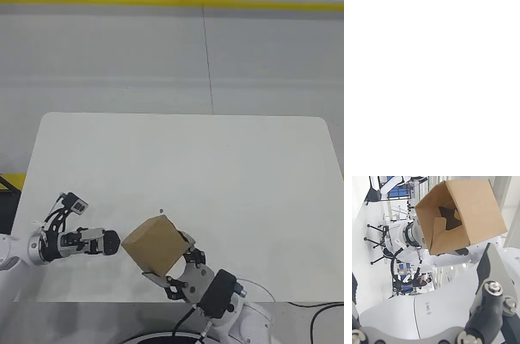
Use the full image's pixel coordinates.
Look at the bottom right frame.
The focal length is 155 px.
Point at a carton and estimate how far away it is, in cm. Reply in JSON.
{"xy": [476, 209], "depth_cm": 18.7}
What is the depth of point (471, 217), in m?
0.179
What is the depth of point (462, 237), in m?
0.194
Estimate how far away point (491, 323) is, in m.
0.067
